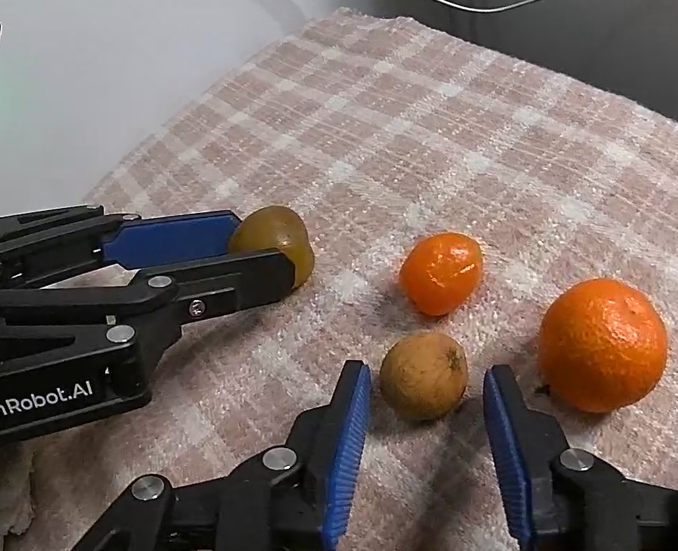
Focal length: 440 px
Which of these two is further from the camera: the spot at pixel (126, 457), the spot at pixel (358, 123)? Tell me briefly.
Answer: I'd go with the spot at pixel (358, 123).
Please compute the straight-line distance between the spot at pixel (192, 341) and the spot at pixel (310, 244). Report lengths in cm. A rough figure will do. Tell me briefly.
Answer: Just about 6 centimeters.
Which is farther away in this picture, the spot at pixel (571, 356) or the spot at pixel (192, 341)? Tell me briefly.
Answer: I think the spot at pixel (192, 341).
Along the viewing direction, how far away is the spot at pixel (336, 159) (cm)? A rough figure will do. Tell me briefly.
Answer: About 20 centimeters.
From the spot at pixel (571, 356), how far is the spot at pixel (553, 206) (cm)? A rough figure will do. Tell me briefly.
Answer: 7 centimeters or so.
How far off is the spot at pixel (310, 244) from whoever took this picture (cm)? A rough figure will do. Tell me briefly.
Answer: Roughly 16 centimeters.
